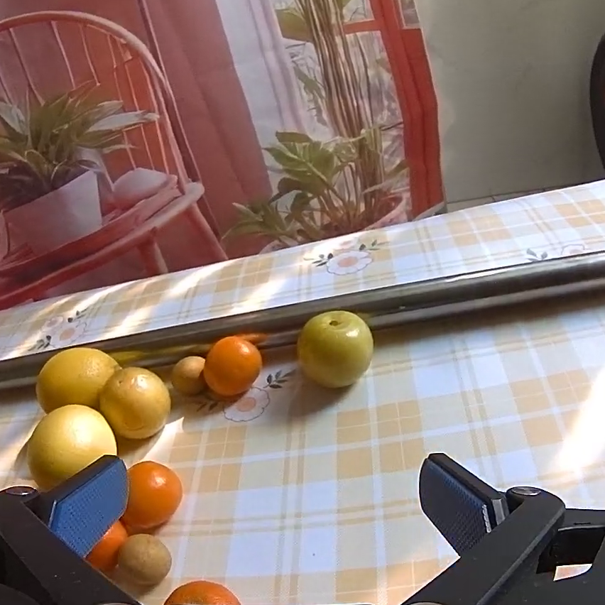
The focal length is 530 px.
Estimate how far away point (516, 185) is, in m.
1.29
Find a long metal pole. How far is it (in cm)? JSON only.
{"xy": [448, 297], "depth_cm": 32.5}
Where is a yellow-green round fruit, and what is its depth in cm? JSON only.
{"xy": [69, 437], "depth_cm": 28.4}
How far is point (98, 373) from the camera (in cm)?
33.8
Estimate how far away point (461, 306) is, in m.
0.33
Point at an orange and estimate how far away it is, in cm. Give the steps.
Position in the image: (231, 367)
Endpoints: (215, 393), (246, 341)
Size in pixels = sqrt((246 - 215)^2 + (393 - 341)^2) = 61 px
Actual size: about 3.9 cm
Distance from the camera = focal length * actual size / size in pixels = 530 * 3.9 / 61 = 33.9 cm
